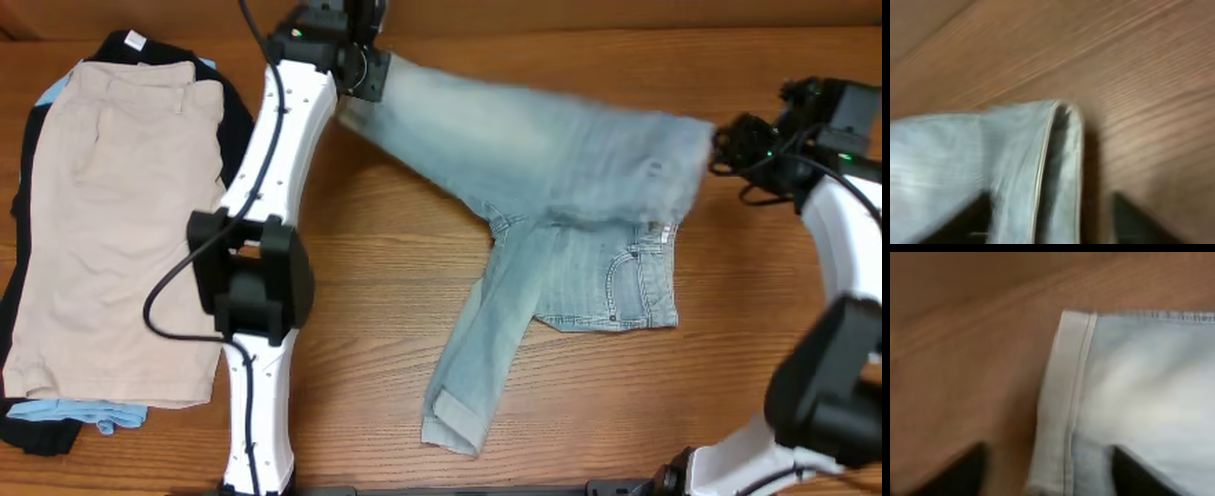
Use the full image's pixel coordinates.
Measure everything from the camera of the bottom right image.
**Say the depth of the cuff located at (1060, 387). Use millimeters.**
230

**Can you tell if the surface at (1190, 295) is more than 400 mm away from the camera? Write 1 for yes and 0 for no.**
0

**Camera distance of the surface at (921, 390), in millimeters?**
242

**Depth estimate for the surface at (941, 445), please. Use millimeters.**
230

